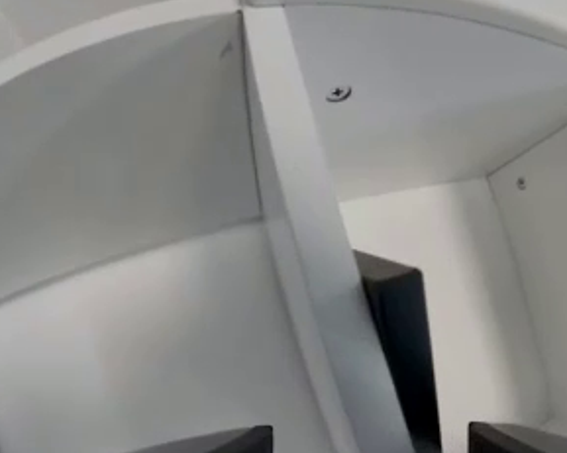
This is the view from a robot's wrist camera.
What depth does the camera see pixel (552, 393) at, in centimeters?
about 25.5 centimeters
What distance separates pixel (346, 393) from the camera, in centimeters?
about 7.0 centimeters
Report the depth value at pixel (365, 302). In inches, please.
about 3.0 inches
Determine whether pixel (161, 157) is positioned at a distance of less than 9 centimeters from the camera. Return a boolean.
false
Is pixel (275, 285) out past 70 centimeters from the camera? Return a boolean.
false
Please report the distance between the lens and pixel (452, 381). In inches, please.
about 11.1 inches
